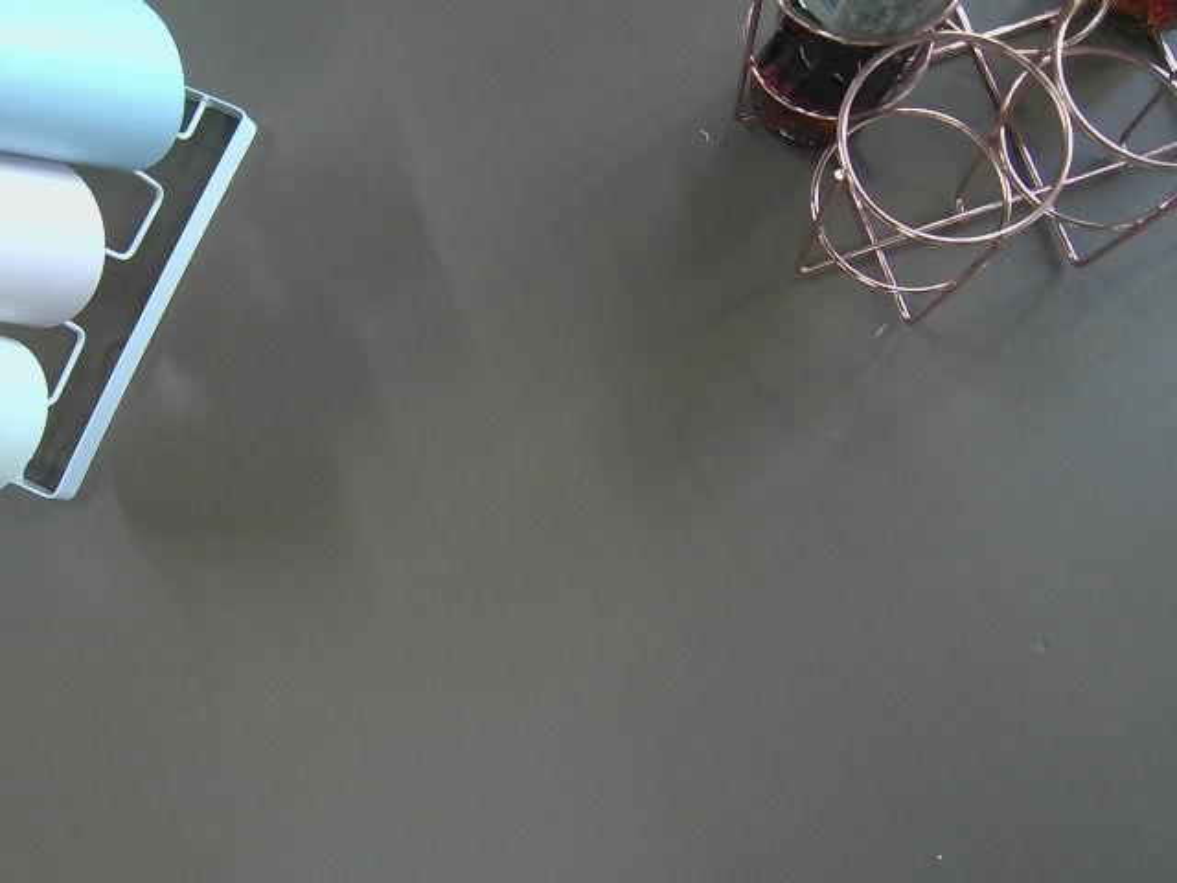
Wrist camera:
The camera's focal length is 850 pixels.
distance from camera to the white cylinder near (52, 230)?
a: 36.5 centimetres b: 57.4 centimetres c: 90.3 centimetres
a: 36.5 centimetres
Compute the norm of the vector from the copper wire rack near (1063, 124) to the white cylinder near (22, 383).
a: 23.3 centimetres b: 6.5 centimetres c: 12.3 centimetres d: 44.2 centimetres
d: 44.2 centimetres
